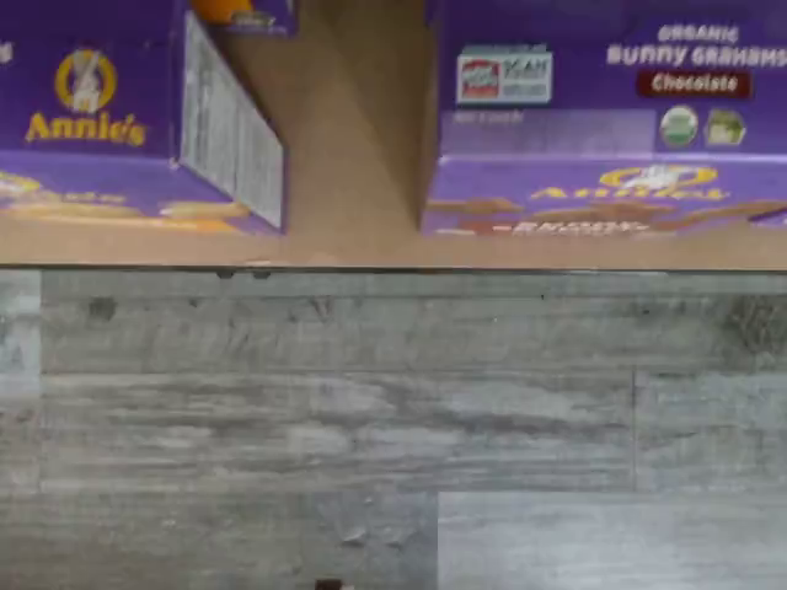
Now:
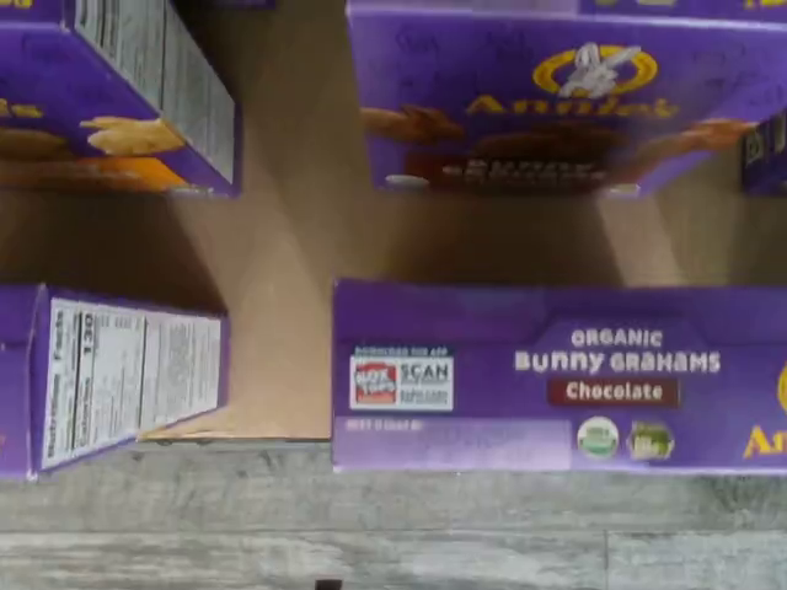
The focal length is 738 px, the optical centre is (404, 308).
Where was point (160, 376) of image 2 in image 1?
[246, 158]
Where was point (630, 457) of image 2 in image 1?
[706, 144]
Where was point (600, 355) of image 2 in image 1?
[684, 49]
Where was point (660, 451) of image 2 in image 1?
[733, 138]
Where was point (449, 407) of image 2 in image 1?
[546, 99]
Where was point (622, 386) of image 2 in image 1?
[702, 78]
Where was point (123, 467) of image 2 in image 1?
[181, 312]
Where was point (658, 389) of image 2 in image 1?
[733, 81]
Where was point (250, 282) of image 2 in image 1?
[305, 117]
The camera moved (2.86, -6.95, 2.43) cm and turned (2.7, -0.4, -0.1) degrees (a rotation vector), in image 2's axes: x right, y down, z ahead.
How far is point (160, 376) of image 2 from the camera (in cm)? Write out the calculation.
Match in image 1: (246, 158)
Lens distortion: small
Corrected for the turn = (246, 158) rotated by (-2.7, 0.4, 0.1) degrees = (253, 194)
Shift in y = 194 - 376 = -182 px
Pixels from centre = 194 - 308 = -114 px
Depth = (focal length * move down - pixels from centre * move ahead) / shift = (738 * (-6.95) - (-114) * 2.43) / (-182) = (-5129.1 - (-277.02)) / (-182) = -4852.08 / (-182) = 26.7 cm
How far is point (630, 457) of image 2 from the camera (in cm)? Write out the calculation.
Match in image 1: (706, 144)
Lens distortion: small
Corrected for the turn = (706, 144) rotated by (-2.7, 0.4, 0.1) degrees = (709, 180)
Shift in y = 180 - 457 = -277 px
Pixels from centre = 180 - 308 = -128 px
Depth = (focal length * move down - pixels from centre * move ahead) / shift = (738 * (-6.95) - (-128) * 2.43) / (-277) = (-5129.1 - (-311.04)) / (-277) = -4818.06 / (-277) = 17.4 cm
